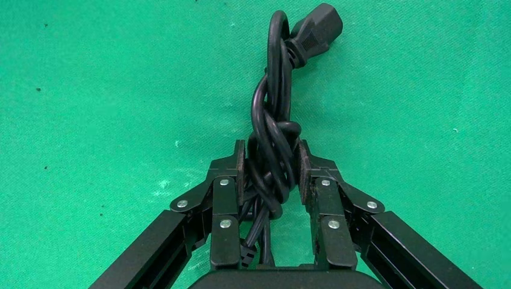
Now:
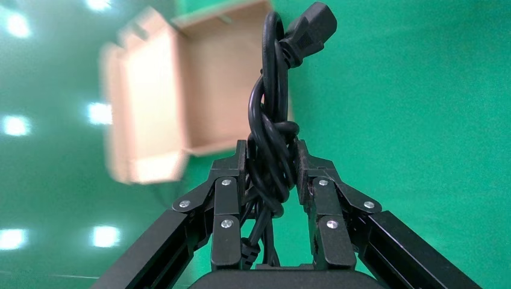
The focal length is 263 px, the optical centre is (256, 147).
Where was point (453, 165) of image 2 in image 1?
[399, 54]
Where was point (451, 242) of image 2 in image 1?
hidden
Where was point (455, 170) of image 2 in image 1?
[399, 67]
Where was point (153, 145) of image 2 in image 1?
out of view
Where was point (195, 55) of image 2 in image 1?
out of view
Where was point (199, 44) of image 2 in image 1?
out of view
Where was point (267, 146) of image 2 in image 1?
moved
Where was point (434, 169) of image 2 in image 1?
[360, 56]
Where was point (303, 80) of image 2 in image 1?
out of view
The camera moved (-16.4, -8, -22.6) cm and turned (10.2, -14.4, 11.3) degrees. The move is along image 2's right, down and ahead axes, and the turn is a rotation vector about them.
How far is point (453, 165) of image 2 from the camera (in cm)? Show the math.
Same point in image 1: (399, 54)
Lens distortion: small
Corrected for the turn = (399, 54) rotated by (-10.2, 14.4, -11.3) degrees = (466, 57)
Disparity in y = 57 − 165 = -108 px
Pixels from centre = 57 − 147 = -90 px
Depth = (focal length × move down − pixels from centre × move ahead) / disparity = (263 × (-8) − (-90) × (-22.6)) / (-108) = (-2104 − 2034) / (-108) = -4138 / (-108) = 38.3 cm
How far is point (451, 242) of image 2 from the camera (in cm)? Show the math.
Same point in image 1: hidden, so can't triangulate
Depth ≈ 38.0 cm
